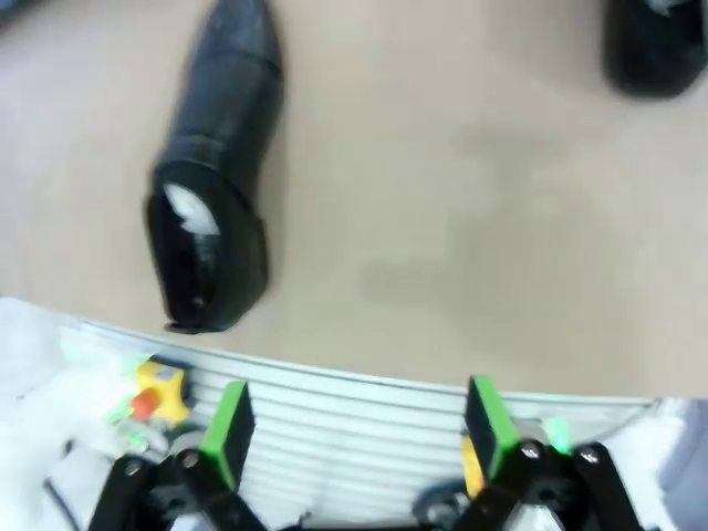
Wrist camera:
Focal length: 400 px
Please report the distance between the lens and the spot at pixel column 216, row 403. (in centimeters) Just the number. 58.1
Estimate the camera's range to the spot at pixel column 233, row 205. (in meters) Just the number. 0.252
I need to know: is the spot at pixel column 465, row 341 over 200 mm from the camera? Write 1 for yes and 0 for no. 1
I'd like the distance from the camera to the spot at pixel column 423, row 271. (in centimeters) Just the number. 31.3
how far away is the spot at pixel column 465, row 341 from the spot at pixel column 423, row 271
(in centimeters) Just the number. 7.0
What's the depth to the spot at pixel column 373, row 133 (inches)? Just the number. 11.4
